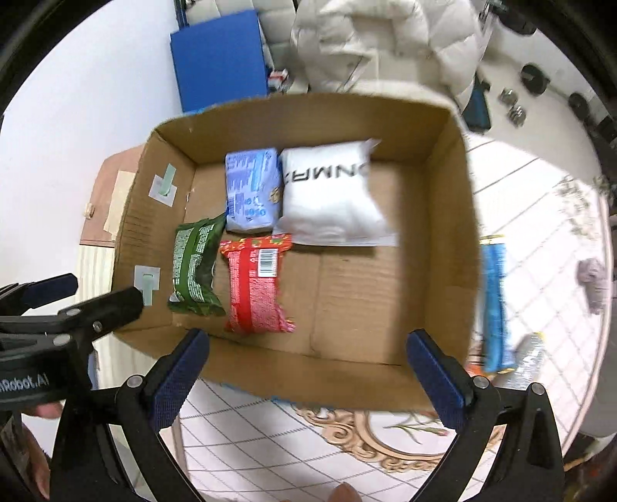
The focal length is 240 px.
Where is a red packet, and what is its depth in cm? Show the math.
Position in the image: (256, 288)
Endpoints: (255, 238), (259, 333)
Size in pixels = √((259 − 255)² + (333 − 238)²) = 95 px
Real size ≈ 10.2 cm
Depth = focal length × real size ÷ size in pixels = 240 × 10.2 ÷ 95 = 25.8 cm
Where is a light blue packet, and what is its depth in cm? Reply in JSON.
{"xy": [253, 195], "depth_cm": 24.3}
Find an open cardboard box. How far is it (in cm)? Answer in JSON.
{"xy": [447, 239], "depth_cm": 19.2}
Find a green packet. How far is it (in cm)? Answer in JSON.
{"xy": [194, 268], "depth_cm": 23.5}
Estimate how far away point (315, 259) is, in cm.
26.6
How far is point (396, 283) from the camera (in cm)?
24.6
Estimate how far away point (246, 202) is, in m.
0.247
